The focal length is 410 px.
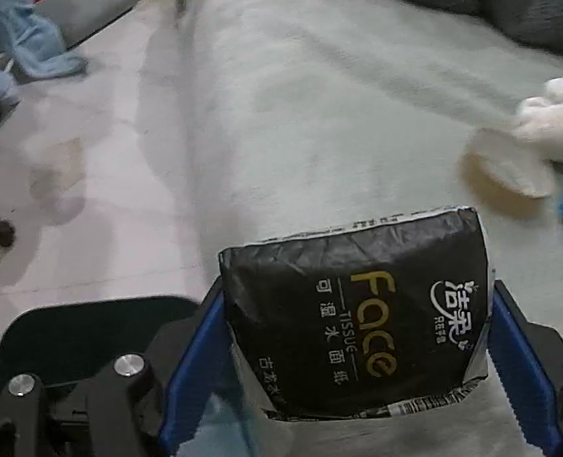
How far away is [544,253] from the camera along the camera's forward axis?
0.181m

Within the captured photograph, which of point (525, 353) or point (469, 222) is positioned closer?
point (525, 353)

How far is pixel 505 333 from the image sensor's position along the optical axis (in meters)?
0.089

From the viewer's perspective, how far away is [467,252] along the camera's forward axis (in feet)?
0.321

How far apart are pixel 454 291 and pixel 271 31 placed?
286mm

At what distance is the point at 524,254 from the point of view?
18.0 cm

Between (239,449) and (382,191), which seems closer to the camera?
(382,191)

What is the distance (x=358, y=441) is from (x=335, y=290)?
85mm

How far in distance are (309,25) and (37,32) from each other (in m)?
1.042

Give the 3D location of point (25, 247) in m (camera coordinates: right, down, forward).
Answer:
(-0.480, 0.050, 0.658)

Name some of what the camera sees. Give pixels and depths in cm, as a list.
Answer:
- bed (295, 83): 27.2 cm
- black tissue pack (356, 313): 10.3 cm
- dark bin (48, 337): 32.5 cm
- paper cup (509, 173): 18.7 cm

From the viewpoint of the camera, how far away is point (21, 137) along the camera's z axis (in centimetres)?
81.4

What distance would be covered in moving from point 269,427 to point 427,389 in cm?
11.1

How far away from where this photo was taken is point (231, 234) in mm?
250

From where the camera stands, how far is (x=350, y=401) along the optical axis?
0.109 meters

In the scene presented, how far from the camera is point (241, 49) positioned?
1.039 ft

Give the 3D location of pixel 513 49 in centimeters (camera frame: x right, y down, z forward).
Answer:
(22.4, -17.4, 32.8)

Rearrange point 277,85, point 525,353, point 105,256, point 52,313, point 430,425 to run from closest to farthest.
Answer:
point 525,353
point 430,425
point 277,85
point 52,313
point 105,256
